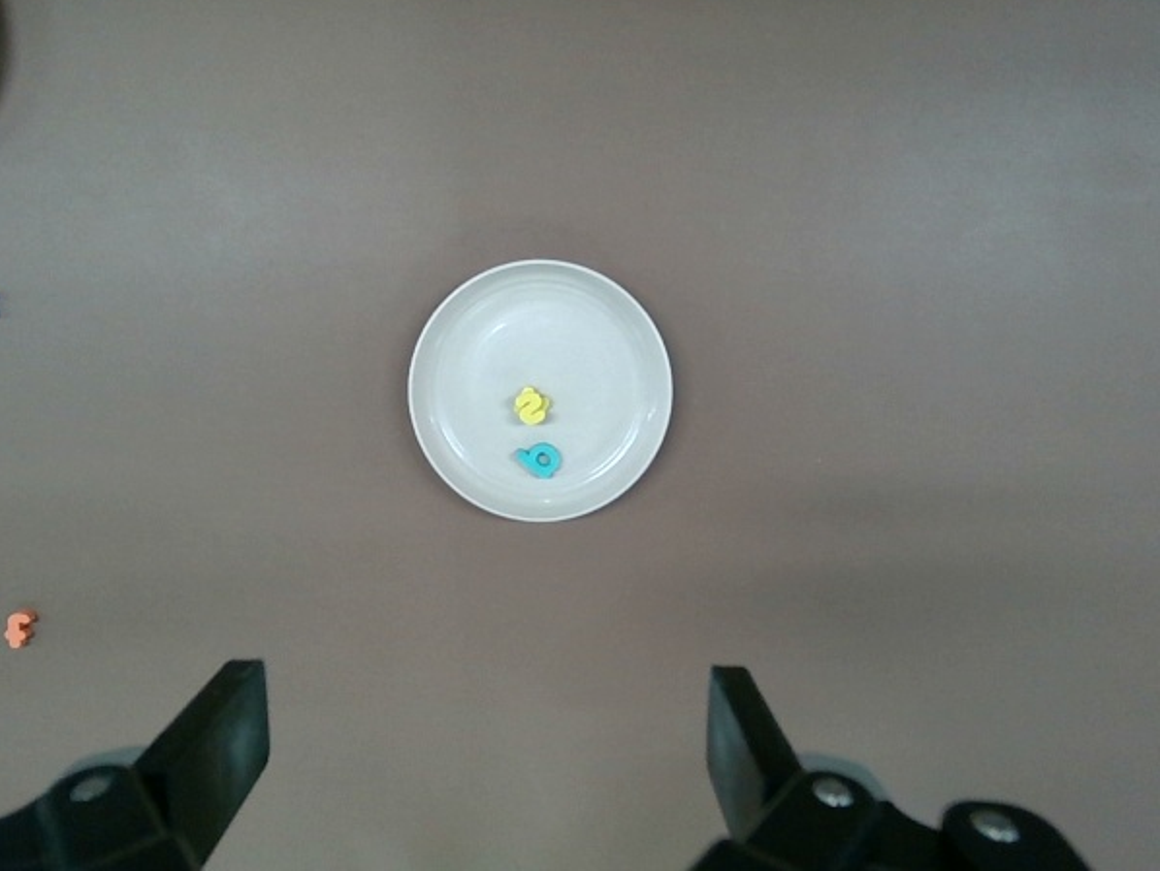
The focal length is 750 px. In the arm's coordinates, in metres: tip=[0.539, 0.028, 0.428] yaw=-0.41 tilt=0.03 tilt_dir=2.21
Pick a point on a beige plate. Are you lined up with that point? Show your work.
Beige plate: pixel (468, 328)
Where the gripper would land: (541, 430)
Gap right in the image ~ -0.053 m
Gap up in the image ~ 0.080 m
Image right, in the arm's axes = (cos(yaw), sin(yaw)) = (cos(-0.41), sin(-0.41)) = (0.917, -0.399)
Image up, in the arm's axes = (-sin(yaw), cos(yaw)) = (0.399, 0.917)
Move = gap right * image right + gap up * image up = -0.053 * (0.917, -0.399) + 0.080 * (0.399, 0.917) = (-0.017, 0.095) m
Target = tip + move = (0.539, 0.028) + (-0.017, 0.095) = (0.522, 0.123) m
Length of the move = sqrt((-0.017)**2 + 0.095**2) = 0.097 m
Lined up (within 0.02 m)? 0.097 >= 0.02, so no
